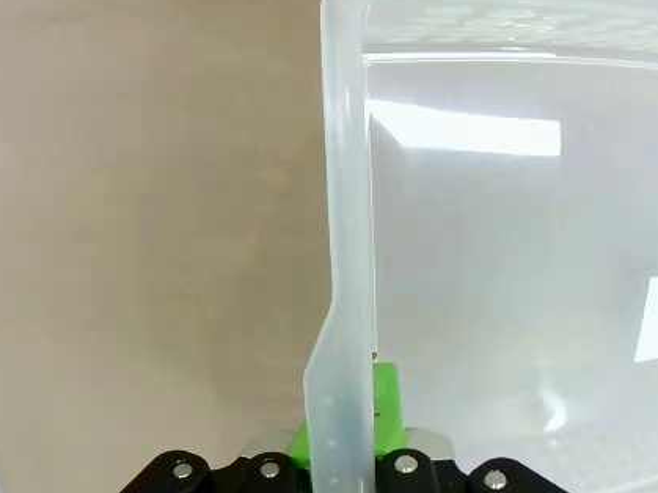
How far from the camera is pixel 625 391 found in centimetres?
20.3

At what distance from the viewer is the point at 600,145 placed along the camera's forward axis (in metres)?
0.173

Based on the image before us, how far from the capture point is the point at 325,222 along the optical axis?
7.86 inches

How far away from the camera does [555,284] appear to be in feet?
0.616

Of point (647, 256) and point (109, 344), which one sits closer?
point (647, 256)

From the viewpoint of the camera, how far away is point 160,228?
0.201m

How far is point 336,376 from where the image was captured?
0.111 meters

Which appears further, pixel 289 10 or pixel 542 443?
pixel 542 443

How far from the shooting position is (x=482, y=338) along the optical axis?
19.3 centimetres

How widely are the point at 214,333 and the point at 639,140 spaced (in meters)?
0.171

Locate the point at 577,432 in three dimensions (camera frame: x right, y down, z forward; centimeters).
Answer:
(10.0, 7.5, 20.7)

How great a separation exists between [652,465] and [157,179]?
0.241 metres

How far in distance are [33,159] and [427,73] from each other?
14.4cm

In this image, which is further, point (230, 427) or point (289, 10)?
point (230, 427)

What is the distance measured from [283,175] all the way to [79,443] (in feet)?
0.519

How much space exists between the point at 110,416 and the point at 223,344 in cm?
6.7

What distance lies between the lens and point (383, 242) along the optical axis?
0.184 m

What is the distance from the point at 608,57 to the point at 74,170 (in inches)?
7.42

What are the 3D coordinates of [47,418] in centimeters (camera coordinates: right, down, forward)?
(-12.9, 7.8, 23.1)

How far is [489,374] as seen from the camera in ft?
0.649

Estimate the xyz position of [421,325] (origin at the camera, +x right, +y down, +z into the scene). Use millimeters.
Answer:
(32, 27, 192)
